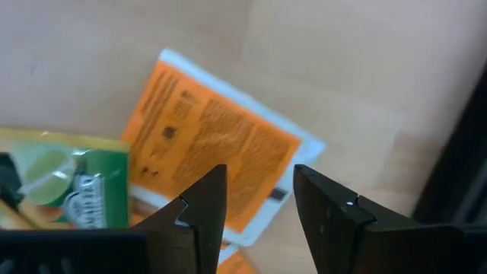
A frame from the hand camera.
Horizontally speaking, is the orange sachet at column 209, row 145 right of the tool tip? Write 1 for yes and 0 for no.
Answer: 0
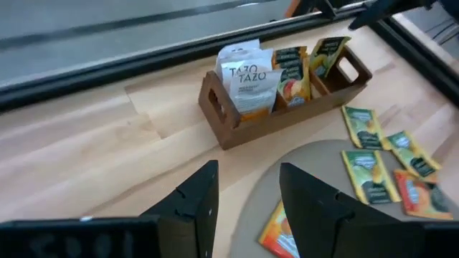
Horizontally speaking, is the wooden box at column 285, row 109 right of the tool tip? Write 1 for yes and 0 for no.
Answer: 1
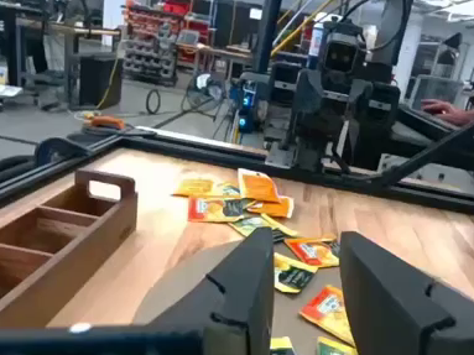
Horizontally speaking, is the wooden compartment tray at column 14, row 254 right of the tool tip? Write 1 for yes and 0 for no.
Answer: 0
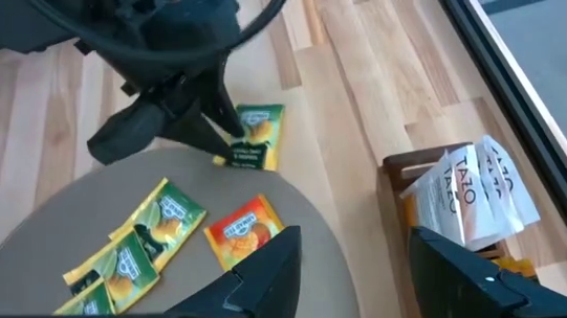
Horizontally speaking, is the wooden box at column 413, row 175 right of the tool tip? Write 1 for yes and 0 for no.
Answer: 1
